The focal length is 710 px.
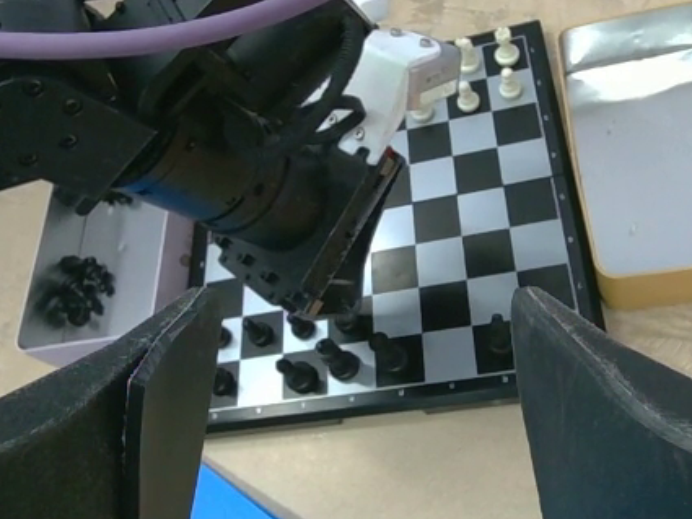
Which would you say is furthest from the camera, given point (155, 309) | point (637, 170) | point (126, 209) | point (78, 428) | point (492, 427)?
point (126, 209)

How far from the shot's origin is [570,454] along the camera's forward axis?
0.349 feet

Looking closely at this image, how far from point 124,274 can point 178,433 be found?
477 millimetres

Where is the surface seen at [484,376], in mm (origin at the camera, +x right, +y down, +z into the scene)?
(82, 69, 419)

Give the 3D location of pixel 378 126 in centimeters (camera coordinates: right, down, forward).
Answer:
(1.6, -6.6, 34.5)

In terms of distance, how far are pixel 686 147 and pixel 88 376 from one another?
17.68 inches

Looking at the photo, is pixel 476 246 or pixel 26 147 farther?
pixel 476 246

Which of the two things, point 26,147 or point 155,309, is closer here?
point 26,147

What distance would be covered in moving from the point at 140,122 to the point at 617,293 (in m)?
0.285

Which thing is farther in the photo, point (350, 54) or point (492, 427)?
point (492, 427)

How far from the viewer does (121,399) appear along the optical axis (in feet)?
0.306

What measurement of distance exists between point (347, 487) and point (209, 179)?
0.234 meters

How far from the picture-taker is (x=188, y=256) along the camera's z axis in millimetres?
530

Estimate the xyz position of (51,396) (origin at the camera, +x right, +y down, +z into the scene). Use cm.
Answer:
(-3.7, 1.7, 9.1)

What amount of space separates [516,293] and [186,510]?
0.080 meters

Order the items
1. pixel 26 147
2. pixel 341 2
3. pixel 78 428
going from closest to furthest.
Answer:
1. pixel 78 428
2. pixel 26 147
3. pixel 341 2

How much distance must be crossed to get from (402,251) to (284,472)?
0.161m

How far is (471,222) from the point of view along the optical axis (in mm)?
466

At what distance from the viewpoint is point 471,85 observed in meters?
0.516

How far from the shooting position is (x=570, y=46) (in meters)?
0.476

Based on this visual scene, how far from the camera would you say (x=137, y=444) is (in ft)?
0.323

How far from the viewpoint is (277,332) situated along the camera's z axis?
0.481 meters

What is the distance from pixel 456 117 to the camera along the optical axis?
0.507m
